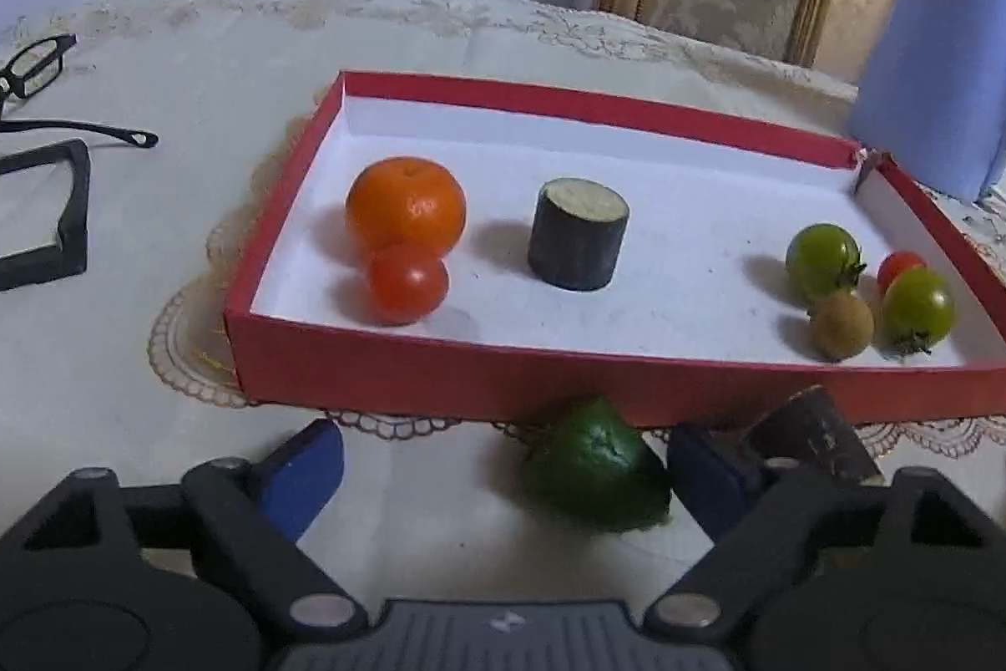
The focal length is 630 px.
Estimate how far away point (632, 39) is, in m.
0.572
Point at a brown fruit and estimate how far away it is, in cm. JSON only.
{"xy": [841, 320], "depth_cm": 20.8}
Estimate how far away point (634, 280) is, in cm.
23.9
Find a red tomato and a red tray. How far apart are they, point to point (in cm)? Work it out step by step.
Red tomato: at (405, 275), depth ≈ 18.8 cm
Red tray: at (697, 331), depth ≈ 22.0 cm
Gap across the image ≈ 10.2 cm
Depth gap = 22.0 − 18.8 = 3.2 cm
Distance = √(gap across the image² + depth gap²) = √(10.2² + 3.2²) = 10.7 cm
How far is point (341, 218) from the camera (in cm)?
24.3
